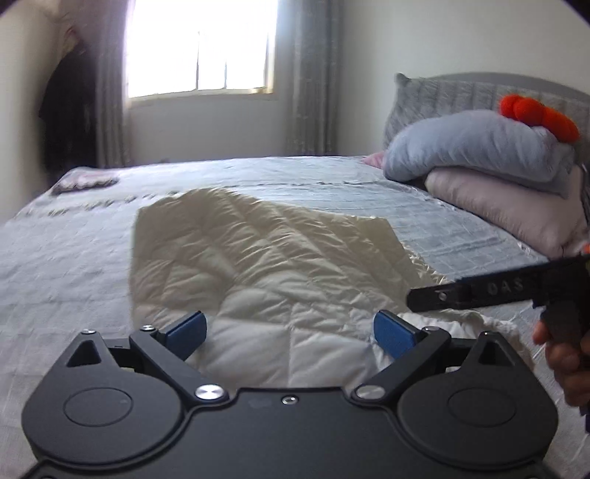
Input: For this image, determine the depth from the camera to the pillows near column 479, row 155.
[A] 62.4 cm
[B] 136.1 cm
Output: A
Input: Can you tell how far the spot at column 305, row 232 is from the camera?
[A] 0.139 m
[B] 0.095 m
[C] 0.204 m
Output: C
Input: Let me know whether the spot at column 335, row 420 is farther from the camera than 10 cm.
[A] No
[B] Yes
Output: A
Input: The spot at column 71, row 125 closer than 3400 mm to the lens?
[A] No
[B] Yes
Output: B
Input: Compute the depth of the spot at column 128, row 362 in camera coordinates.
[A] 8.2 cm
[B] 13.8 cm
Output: A
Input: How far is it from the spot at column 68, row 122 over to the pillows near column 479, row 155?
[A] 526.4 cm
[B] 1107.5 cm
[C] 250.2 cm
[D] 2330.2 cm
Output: C
